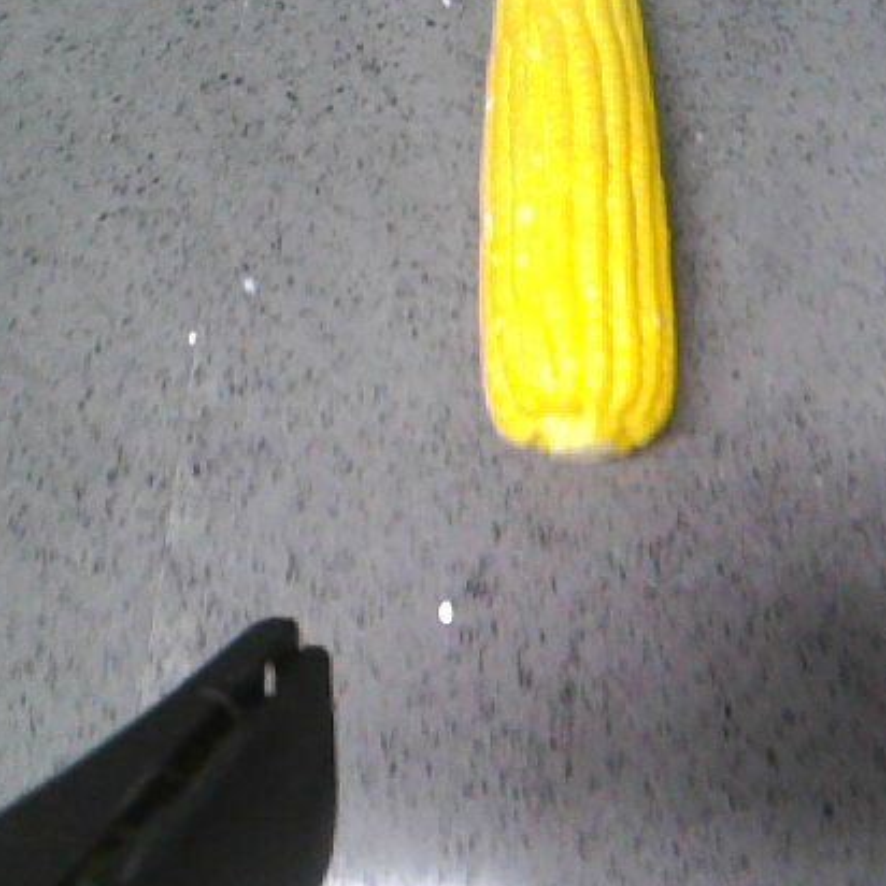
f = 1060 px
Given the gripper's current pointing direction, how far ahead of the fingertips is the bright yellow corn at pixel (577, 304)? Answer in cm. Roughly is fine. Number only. 15
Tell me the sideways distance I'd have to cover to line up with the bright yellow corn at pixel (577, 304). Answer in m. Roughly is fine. 0.01 to the left
